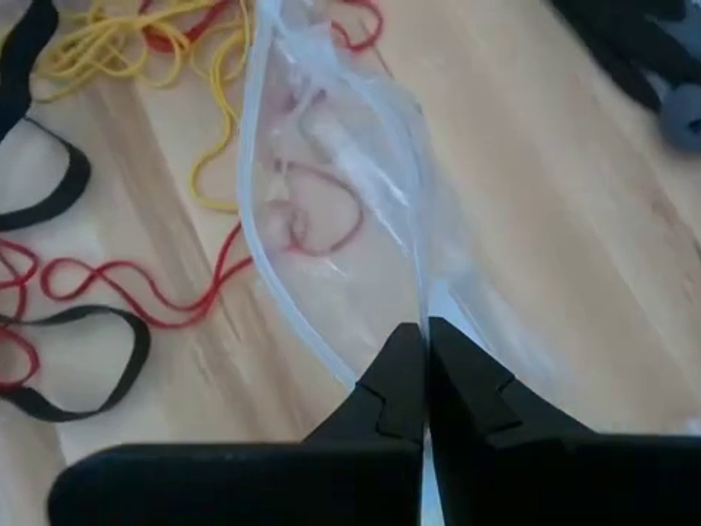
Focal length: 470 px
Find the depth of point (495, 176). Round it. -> 24 centimetres
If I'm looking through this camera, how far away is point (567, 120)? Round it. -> 24 centimetres
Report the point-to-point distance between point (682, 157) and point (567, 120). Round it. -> 6 centimetres
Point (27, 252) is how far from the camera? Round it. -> 24 centimetres
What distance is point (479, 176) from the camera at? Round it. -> 24 centimetres
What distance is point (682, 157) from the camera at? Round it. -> 23 centimetres
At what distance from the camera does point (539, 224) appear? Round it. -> 23 centimetres
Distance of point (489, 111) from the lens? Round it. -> 24 centimetres
